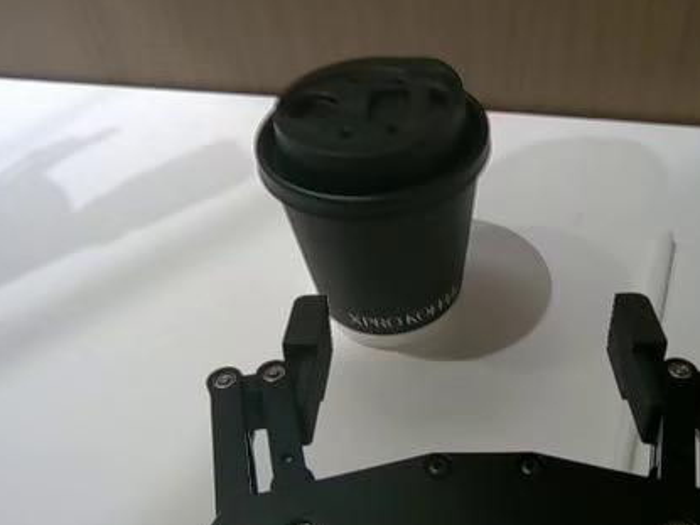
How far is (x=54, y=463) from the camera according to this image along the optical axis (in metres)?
0.29

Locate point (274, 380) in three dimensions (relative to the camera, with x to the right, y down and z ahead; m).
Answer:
(-0.017, 0.027, 0.157)

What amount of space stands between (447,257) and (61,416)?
0.600ft

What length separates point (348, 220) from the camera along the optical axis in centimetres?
23.4

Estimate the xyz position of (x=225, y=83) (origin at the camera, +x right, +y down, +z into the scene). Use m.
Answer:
(-0.086, -0.124, 0.466)

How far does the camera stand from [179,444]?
0.29 meters

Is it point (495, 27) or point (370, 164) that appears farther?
point (495, 27)

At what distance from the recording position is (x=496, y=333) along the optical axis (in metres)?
0.30

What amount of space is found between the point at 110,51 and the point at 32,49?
0.06 m

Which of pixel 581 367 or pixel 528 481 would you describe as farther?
pixel 581 367

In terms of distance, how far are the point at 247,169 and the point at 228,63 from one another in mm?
88

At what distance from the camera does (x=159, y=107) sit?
1.555ft

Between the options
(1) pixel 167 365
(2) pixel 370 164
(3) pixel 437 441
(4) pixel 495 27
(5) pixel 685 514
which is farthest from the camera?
(4) pixel 495 27

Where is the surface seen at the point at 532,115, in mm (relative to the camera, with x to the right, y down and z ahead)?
(117, -95, 414)

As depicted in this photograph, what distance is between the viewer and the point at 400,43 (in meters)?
0.41

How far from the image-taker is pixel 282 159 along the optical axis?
242 millimetres

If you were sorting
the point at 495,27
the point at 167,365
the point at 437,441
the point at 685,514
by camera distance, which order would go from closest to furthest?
the point at 685,514
the point at 437,441
the point at 167,365
the point at 495,27

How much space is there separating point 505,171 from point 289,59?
164 mm

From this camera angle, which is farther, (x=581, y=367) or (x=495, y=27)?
(x=495, y=27)

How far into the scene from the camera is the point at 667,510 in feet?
0.36

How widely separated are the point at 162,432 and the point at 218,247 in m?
0.11

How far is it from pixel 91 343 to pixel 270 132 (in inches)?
6.06

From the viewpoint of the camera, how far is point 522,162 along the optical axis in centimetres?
38.5
